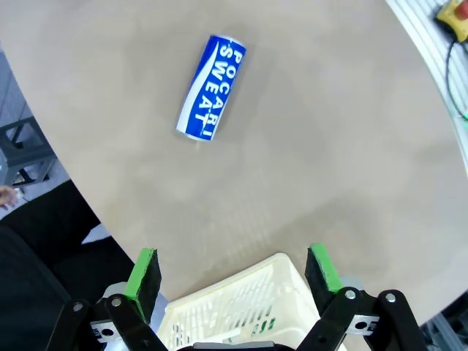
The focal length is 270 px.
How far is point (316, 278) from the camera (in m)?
0.116
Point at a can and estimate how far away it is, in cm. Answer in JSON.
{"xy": [210, 108], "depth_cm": 31.6}
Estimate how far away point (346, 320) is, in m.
0.078
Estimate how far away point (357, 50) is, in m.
0.318
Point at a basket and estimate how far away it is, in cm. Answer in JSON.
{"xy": [241, 307], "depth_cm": 33.5}
